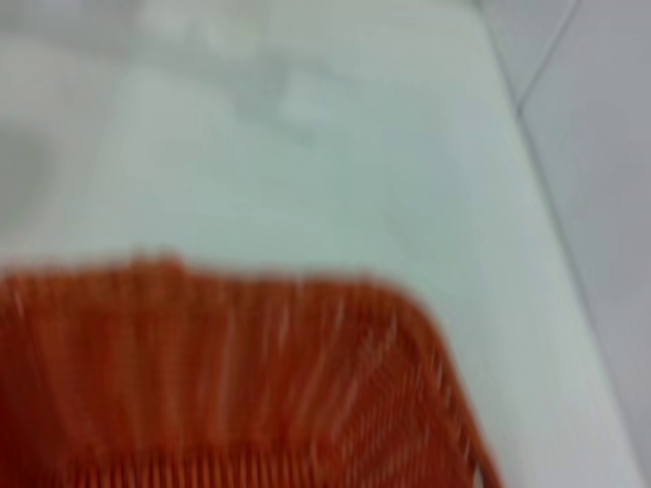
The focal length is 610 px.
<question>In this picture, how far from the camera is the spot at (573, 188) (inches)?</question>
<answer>18.0 in.</answer>
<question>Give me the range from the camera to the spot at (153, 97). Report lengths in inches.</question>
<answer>17.9 in.</answer>
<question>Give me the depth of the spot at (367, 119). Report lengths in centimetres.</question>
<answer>49.9 cm.</answer>
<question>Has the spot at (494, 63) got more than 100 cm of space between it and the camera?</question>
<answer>No.</answer>
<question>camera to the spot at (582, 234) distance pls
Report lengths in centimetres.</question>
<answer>44.1 cm.</answer>
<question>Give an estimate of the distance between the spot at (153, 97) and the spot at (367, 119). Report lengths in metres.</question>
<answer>0.166 m.</answer>
